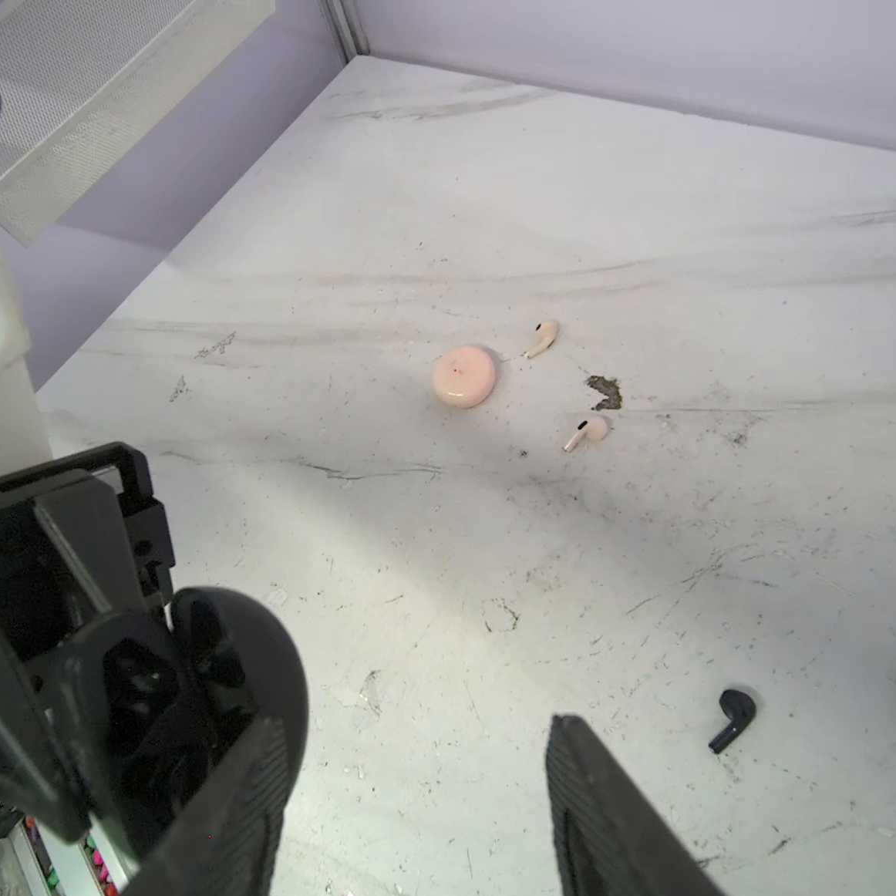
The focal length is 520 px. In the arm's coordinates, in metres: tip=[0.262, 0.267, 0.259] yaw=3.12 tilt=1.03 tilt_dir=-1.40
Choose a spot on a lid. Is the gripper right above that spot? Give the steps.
Lid: pixel (239, 641)
Going straight down, the gripper lands at: (536, 772)
Error right in the picture ≈ -0.034 m
Error up in the picture ≈ 0.018 m
Picture right, in the arm's axes = (cos(yaw), sin(yaw)) = (cos(3.12), sin(3.12)) = (-1.000, 0.022)
Picture up, in the arm's axes = (-sin(yaw), cos(yaw)) = (-0.022, -1.000)
Move = error right × picture right + error up × picture up = -0.034 × (-1.000, 0.022) + 0.018 × (-0.022, -1.000) = (0.034, -0.019) m
Goal = tip + move = (0.262, 0.267) + (0.034, -0.019) = (0.296, 0.248) m
Length of the move = √(0.034² + (-0.019)²) = 0.039 m
Lined up (within 0.02 m)? 0.039 ≥ 0.02, so no
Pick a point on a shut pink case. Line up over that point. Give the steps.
Shut pink case: pixel (463, 376)
Going straight down, the gripper lands at: (536, 772)
Error right in the picture ≈ -0.024 m
Error up in the picture ≈ 0.245 m
Picture right, in the arm's axes = (cos(yaw), sin(yaw)) = (cos(3.12), sin(3.12)) = (-1.000, 0.022)
Picture up, in the arm's axes = (-sin(yaw), cos(yaw)) = (-0.022, -1.000)
Move = error right × picture right + error up × picture up = -0.024 × (-1.000, 0.022) + 0.245 × (-0.022, -1.000) = (0.019, -0.246) m
Goal = tip + move = (0.262, 0.267) + (0.019, -0.246) = (0.281, 0.021) m
Length of the move = √(0.019² + (-0.246)²) = 0.247 m
Lined up to begin with (within 0.02 m)? 0.247 ≥ 0.02, so no
